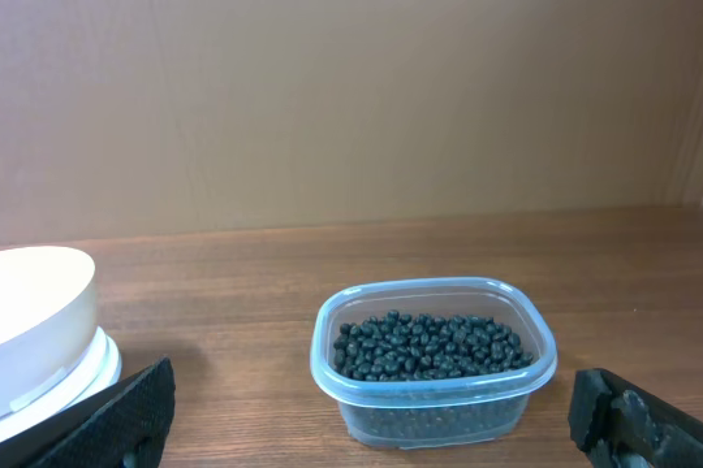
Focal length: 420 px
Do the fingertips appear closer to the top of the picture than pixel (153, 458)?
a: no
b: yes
b
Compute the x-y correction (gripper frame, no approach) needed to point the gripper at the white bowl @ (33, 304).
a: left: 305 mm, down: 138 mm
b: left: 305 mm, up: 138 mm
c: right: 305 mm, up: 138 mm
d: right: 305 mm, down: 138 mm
a
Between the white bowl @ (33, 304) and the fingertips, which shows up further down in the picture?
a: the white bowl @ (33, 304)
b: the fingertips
b
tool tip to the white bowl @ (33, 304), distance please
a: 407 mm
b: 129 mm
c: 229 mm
a
